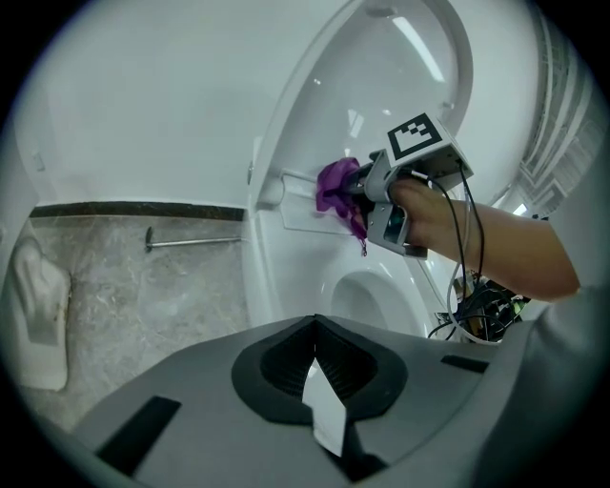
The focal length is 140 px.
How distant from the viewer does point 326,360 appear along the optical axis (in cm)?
8.8

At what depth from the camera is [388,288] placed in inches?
13.22

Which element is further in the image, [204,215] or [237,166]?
[204,215]

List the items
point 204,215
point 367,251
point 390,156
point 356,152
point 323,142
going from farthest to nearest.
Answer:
point 204,215
point 367,251
point 356,152
point 323,142
point 390,156

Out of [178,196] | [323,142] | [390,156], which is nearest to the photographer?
[390,156]

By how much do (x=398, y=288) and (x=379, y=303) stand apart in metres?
0.093

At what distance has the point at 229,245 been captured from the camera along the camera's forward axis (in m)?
0.642

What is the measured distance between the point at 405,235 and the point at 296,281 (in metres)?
0.148

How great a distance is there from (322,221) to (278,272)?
0.136 m

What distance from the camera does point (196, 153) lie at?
398 millimetres

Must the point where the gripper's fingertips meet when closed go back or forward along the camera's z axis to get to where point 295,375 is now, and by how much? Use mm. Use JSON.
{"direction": "back", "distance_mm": 33}

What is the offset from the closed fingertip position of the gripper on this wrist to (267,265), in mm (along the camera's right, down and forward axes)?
(-62, -26, 68)

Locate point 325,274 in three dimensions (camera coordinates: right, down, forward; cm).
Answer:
(2.4, 4.7, 22.2)

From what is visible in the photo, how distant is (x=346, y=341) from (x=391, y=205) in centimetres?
15.1

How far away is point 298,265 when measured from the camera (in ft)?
0.662

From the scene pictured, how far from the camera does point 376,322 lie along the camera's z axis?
388 millimetres

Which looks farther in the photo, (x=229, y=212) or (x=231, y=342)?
(x=229, y=212)

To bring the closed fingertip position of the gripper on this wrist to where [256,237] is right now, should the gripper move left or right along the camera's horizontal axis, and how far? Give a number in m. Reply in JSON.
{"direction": "left", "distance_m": 0.092}

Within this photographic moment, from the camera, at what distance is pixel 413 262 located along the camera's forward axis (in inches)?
24.11

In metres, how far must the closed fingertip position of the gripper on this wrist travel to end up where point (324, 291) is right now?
0.097

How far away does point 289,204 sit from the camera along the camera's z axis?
0.779 ft

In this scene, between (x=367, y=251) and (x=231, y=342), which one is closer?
(x=231, y=342)

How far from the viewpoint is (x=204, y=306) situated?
17.90 inches

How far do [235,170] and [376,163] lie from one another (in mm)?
563

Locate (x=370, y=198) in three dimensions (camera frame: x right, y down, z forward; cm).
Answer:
(7.5, -5.7, 16.8)

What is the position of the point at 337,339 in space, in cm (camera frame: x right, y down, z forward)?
(1.6, 5.7, 7.6)

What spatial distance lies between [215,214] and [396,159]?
0.785 meters
